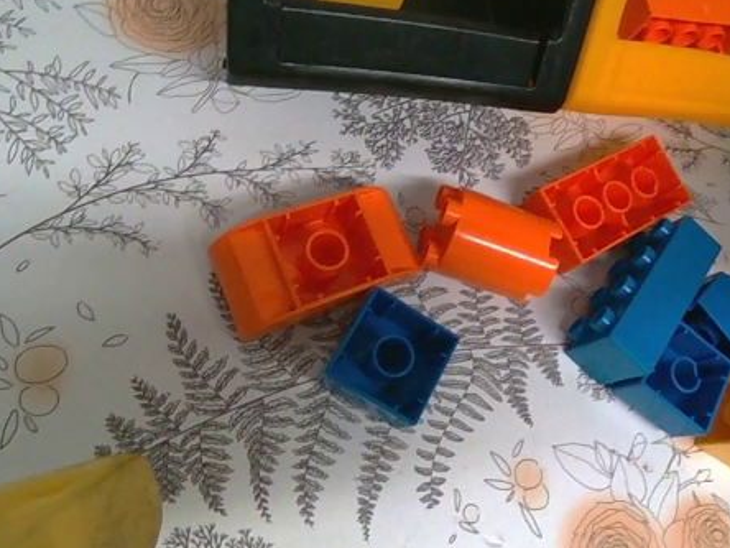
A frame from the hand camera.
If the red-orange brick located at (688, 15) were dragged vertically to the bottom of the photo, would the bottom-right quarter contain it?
Yes.
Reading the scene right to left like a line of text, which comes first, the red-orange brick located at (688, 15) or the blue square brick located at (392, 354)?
The red-orange brick.
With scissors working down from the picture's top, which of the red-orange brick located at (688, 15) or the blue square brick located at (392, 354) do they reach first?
The red-orange brick.
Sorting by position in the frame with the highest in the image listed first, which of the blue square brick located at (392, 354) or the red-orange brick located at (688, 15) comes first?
The red-orange brick.
